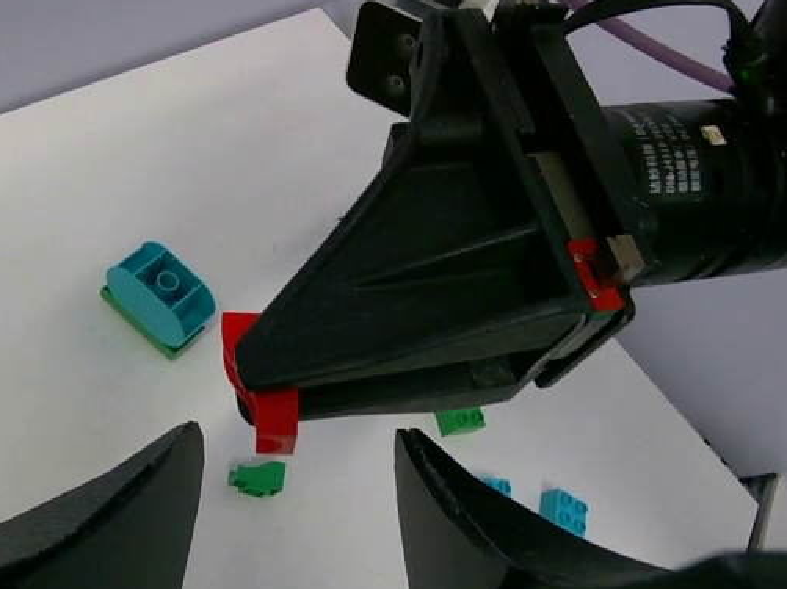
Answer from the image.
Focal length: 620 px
Along the gripper's pointing direction, would the teal brick at pixel column 159, row 285 lie beyond a 10 cm advance?

yes

Need the left-right offset of the teal brick at pixel column 159, row 285 wrt the fingertips. Measure in cm.

9.4 cm left

Quick sanity check: is the red brick at pixel column 276, row 420 closer than 2 cm to the end effector tips?

yes

